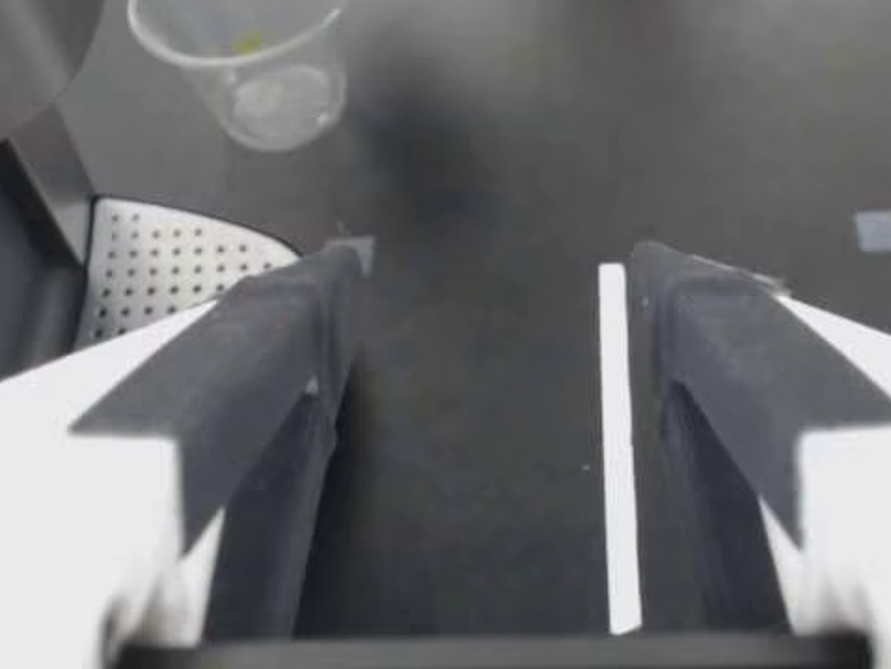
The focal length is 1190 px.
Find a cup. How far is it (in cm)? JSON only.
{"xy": [248, 27], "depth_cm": 53.9}
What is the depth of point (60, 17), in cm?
27.3
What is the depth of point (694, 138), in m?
0.498
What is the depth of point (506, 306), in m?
0.457
